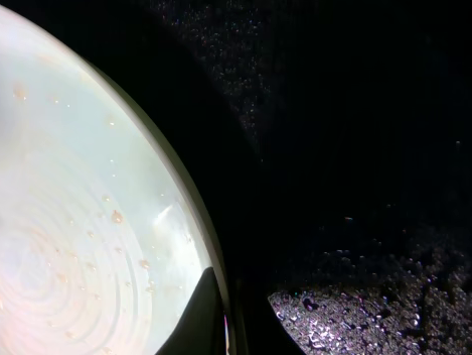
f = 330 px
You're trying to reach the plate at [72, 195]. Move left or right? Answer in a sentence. To center on the plate at [72, 195], the arm must translate left.
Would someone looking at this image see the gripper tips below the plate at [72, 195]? Yes.
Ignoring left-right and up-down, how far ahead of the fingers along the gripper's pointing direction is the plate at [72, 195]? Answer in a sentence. The along-axis distance from the fingertips to the plate at [72, 195] works out to 2.6 centimetres.
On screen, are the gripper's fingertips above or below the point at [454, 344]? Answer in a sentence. The gripper's fingertips appear above the point at [454, 344] in the image.
